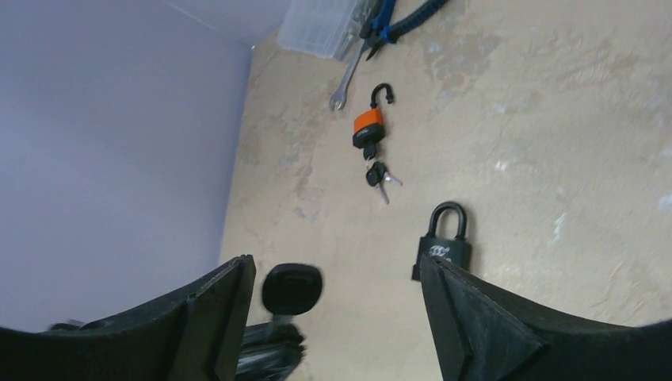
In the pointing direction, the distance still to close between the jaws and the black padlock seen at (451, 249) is 11 cm.
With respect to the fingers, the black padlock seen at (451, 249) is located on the right.
